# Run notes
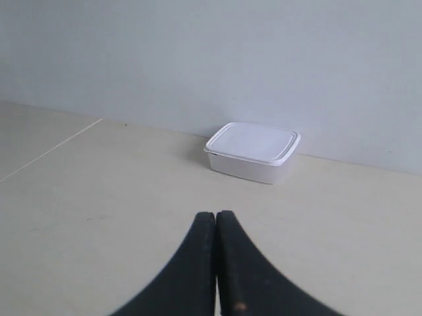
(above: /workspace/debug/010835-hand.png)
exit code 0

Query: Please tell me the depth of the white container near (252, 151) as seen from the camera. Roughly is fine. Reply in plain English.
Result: From the lens, the white container near (252, 151) is about 67 centimeters away.
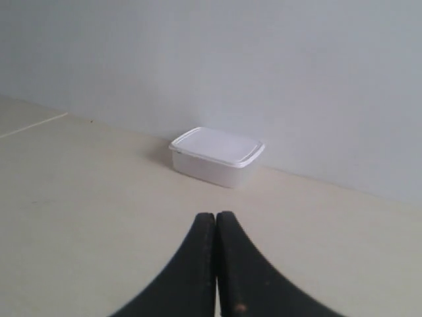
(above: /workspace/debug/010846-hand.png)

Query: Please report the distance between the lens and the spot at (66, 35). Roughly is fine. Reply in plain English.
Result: The scene depth at the spot at (66, 35) is 90 centimeters.
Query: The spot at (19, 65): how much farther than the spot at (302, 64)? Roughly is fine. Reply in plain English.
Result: Relative to the spot at (302, 64), the spot at (19, 65) is further back by 46 centimeters.
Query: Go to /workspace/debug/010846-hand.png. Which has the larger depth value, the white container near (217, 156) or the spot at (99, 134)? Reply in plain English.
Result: Of the pair the white container near (217, 156) and the spot at (99, 134), the one farther out is the spot at (99, 134).
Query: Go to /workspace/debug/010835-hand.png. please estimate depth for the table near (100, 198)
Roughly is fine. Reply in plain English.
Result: The table near (100, 198) is at a depth of 72 centimeters.
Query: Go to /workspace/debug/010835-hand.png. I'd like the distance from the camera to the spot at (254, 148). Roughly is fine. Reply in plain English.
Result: The camera is separated from the spot at (254, 148) by 68 centimeters.
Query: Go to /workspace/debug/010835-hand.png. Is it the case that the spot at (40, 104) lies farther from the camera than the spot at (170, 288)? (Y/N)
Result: Y
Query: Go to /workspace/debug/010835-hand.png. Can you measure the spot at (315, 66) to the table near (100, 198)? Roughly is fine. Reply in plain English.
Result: Measured point to point, the spot at (315, 66) and the table near (100, 198) are 53 centimeters apart.
